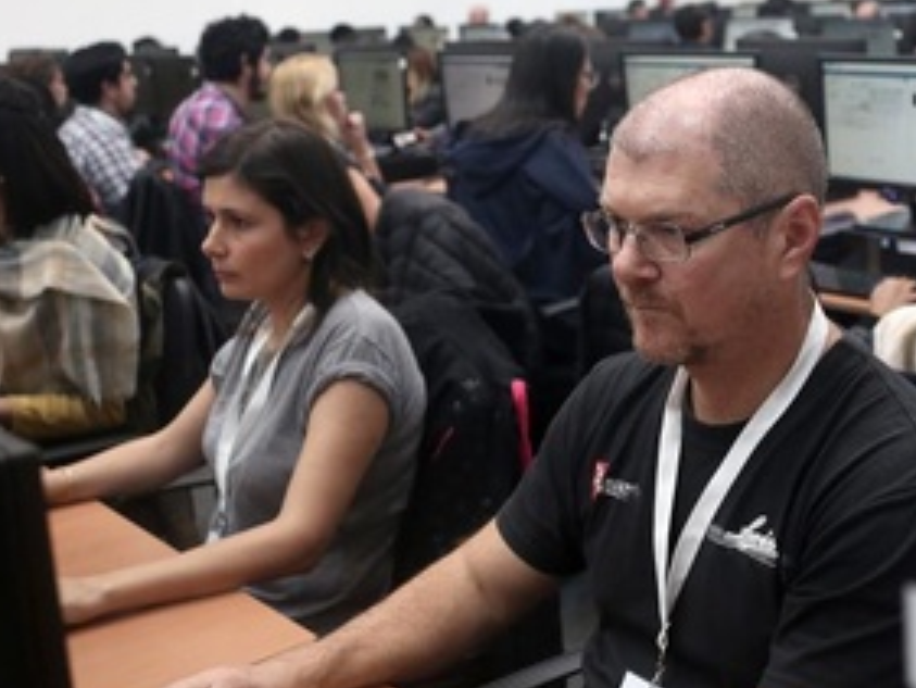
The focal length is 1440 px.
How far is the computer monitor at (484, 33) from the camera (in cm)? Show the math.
Edges: (458, 32), (508, 32)
Physical span ≈ 34.3 cm
Span in pixels = 508 - 458 = 50 px
Depth = focal length × physical span / span in pixels = 1440 × 34.3 / 50 = 987.8 cm
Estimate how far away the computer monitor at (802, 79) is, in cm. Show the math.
Edges: (736, 44), (866, 44)
Physical span ≈ 37.4 cm
Span in pixels = 866 - 736 = 130 px
Depth = focal length × physical span / span in pixels = 1440 × 37.4 / 130 = 414.3 cm
